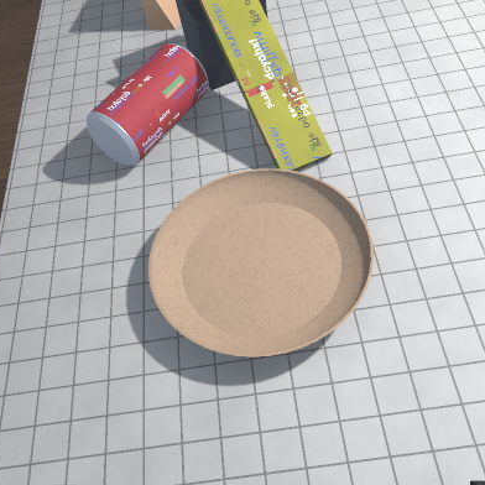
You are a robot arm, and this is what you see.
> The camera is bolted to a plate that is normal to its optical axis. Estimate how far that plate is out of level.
36°
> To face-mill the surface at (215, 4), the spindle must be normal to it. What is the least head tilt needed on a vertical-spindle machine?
29°
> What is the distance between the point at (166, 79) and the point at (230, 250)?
0.19 metres
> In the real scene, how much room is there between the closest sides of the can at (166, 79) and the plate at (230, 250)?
0.07 metres
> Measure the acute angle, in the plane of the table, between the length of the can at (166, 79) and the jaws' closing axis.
54°
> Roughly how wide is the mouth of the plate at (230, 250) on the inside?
0.18 metres
